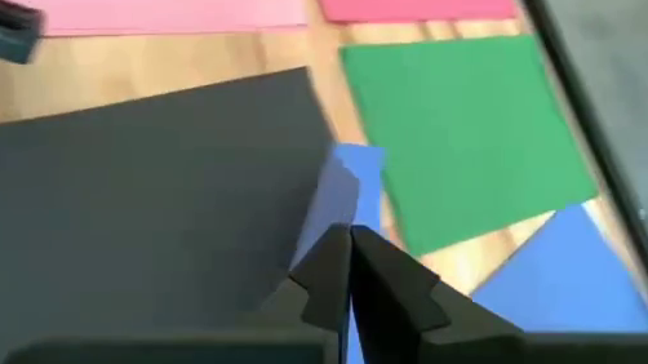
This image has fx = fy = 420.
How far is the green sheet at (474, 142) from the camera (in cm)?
49.8
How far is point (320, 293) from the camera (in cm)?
6.7
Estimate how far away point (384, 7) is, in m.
0.496
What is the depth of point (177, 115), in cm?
37.0
